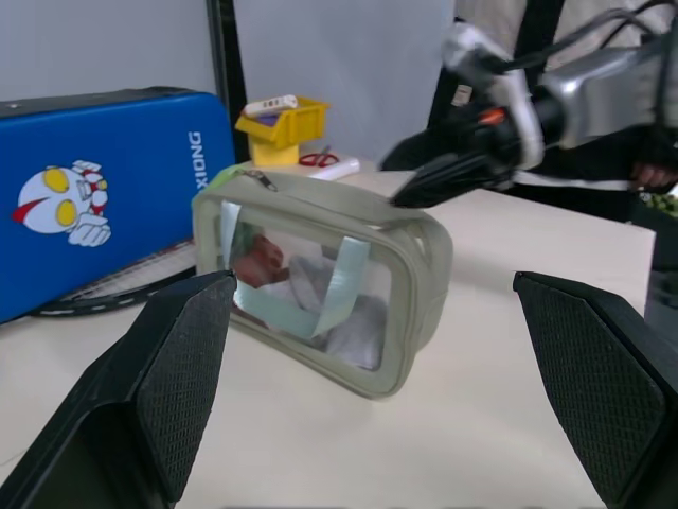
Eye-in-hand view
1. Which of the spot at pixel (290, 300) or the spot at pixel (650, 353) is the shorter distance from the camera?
spot at pixel (650, 353)
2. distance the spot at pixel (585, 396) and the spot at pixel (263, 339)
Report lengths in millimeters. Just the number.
385
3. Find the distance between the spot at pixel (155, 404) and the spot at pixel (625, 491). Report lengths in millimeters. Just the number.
72
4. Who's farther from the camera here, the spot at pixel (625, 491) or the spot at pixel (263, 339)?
spot at pixel (263, 339)
